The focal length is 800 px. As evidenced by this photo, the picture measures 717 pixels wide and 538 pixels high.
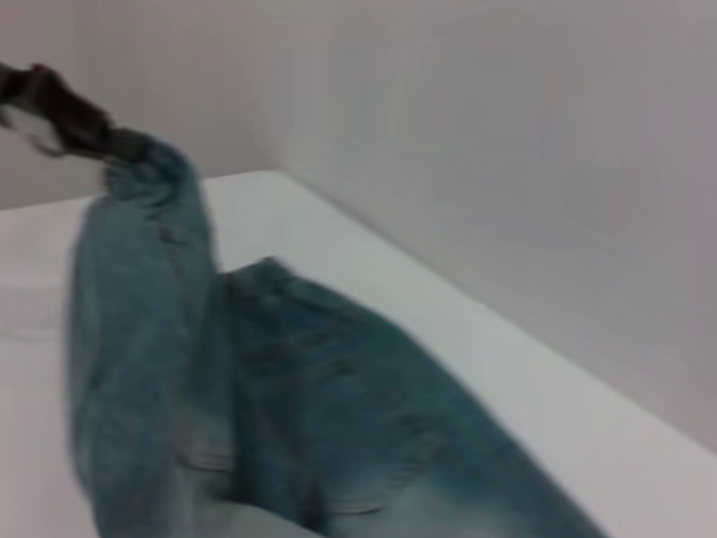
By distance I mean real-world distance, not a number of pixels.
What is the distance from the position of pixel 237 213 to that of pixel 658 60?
1.476ft

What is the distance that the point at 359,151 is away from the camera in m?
0.748

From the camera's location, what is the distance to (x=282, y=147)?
0.880 meters

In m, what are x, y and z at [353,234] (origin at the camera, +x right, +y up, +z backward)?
(-0.004, 0.032, -0.751)

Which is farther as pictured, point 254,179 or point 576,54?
point 254,179

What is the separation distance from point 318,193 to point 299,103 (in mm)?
93

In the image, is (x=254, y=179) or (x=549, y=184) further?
(x=254, y=179)

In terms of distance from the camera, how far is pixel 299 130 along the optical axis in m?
0.837

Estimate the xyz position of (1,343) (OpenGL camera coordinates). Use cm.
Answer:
(-24.8, -5.2, -56.4)

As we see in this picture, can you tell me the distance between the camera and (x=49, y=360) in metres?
0.544

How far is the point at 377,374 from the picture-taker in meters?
0.512

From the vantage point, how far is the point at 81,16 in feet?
3.837

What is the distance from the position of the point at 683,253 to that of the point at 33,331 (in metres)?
0.436

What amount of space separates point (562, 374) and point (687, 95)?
0.200 meters

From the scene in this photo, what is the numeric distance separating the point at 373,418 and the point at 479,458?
0.218 ft

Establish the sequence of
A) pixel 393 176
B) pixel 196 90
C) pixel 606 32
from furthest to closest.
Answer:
1. pixel 196 90
2. pixel 393 176
3. pixel 606 32

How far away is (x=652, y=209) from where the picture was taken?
47.0cm

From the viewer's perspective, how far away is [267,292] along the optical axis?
608mm

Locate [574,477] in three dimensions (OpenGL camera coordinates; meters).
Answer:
(0.121, -0.117, -0.447)

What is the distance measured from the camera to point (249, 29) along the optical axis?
872mm

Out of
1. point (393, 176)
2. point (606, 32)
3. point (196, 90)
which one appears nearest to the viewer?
point (606, 32)

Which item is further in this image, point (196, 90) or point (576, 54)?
point (196, 90)

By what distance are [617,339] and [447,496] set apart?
0.565 feet
